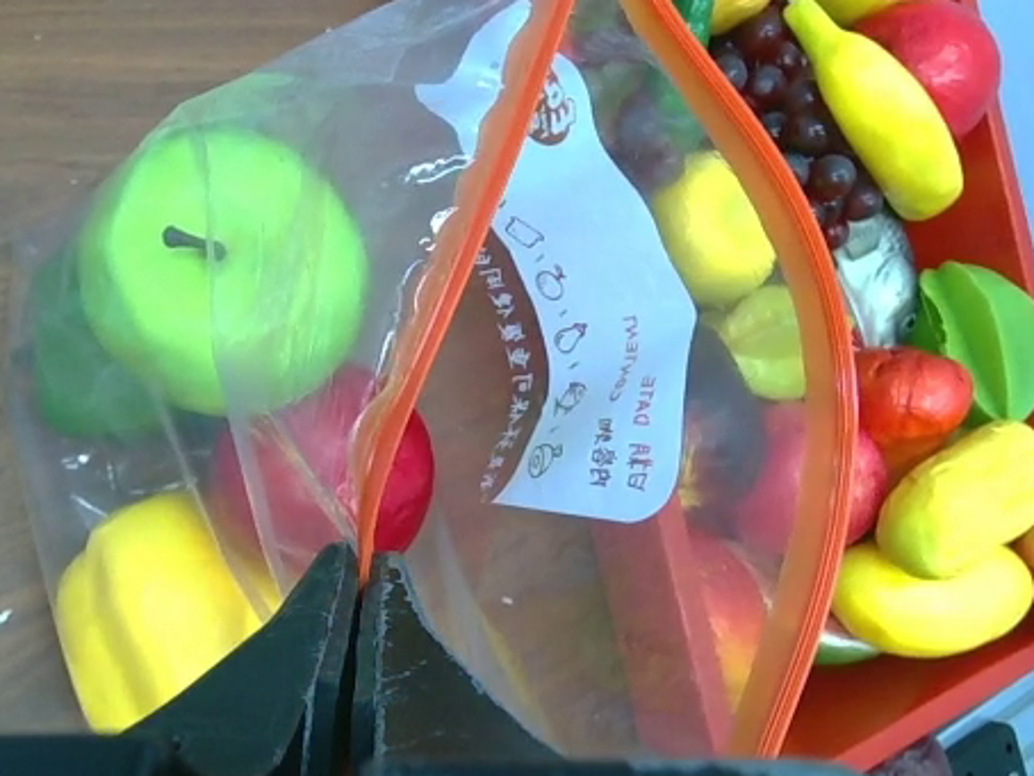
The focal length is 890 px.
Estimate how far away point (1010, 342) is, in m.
0.447
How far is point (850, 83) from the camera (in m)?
0.393
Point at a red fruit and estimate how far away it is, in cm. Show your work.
Position in the image: (937, 37)
Opposite edges: (899, 3), (991, 101)
Apparent size = sqrt((991 - 899)^2 + (101 - 3)^2) = 134 px
Physical size: about 6.8 cm
Depth = focal length * physical size / apparent size = 890 * 6.8 / 134 = 45.2 cm
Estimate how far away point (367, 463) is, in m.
0.099
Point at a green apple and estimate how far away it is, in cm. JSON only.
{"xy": [178, 290], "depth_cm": 19.0}
